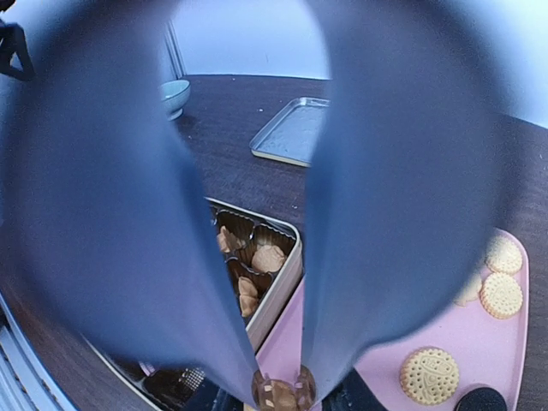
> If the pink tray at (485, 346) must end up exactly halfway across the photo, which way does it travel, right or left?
left
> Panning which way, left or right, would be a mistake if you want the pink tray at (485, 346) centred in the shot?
left
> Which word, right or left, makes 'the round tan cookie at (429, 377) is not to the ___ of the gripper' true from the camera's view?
left
